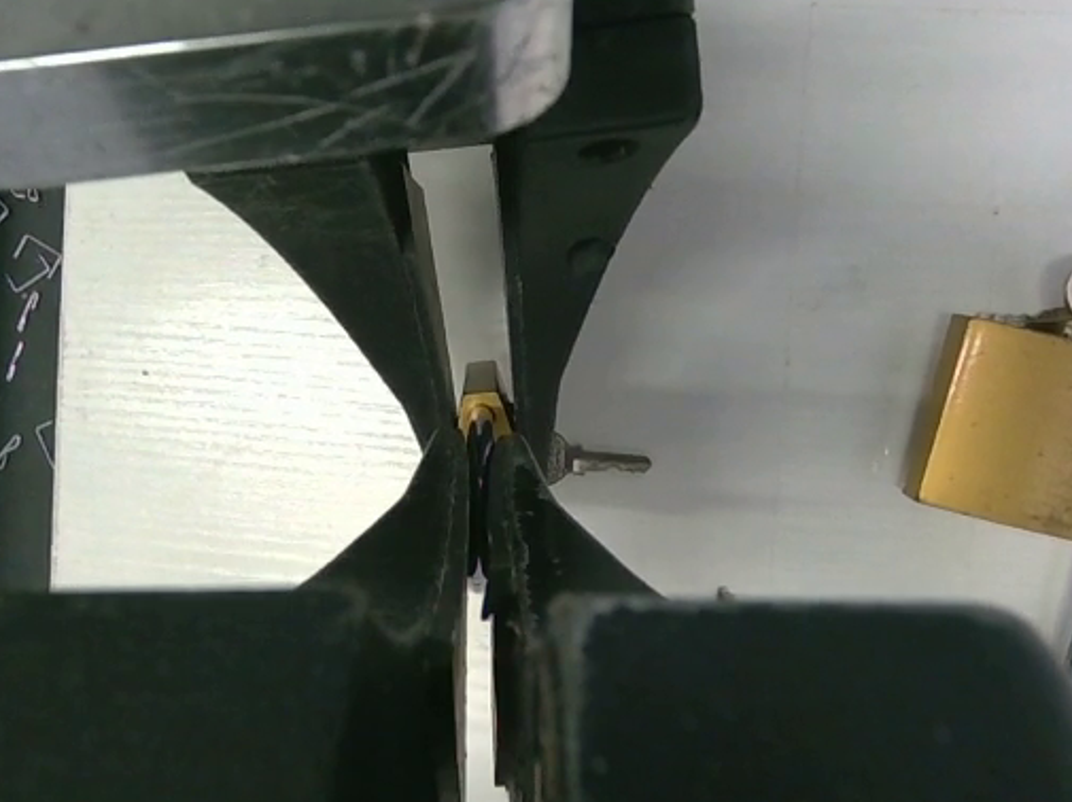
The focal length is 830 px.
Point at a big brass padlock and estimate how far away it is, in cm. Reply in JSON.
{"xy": [1043, 431], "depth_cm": 18.6}
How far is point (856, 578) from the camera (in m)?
0.21
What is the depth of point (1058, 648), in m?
0.20
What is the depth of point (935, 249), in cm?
20.3
